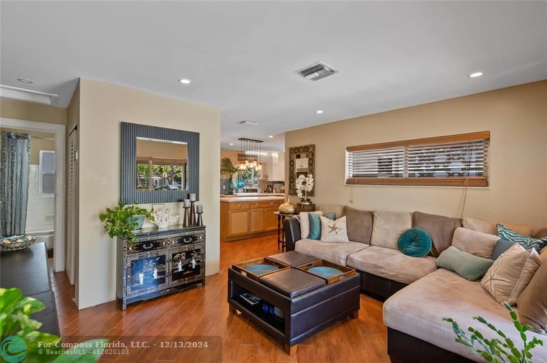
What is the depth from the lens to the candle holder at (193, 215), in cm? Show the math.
Opposite edges: (192, 201), (192, 225)
Actual span across the line of sight ≈ 32.5 cm
Span in the image = 225 - 201 = 24 px
Focal length ≈ 260 px
Depth = focal length * actual span / span in the image = 260 * 32.5 / 24 = 352.1 cm
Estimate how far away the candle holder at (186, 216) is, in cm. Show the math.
Opposite edges: (186, 207), (185, 226)
Actual span across the line of sight ≈ 25.2 cm
Span in the image = sqrt((186 - 185)^2 + (226 - 207)^2) = 19 px
Depth = focal length * actual span / span in the image = 260 * 25.2 / 19 = 344.8 cm
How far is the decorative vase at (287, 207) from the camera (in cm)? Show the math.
Opposite edges: (278, 207), (295, 207)
Actual span across the line of sight ≈ 31.2 cm
Span in the image = 295 - 278 = 17 px
Depth = focal length * actual span / span in the image = 260 * 31.2 / 17 = 477.2 cm
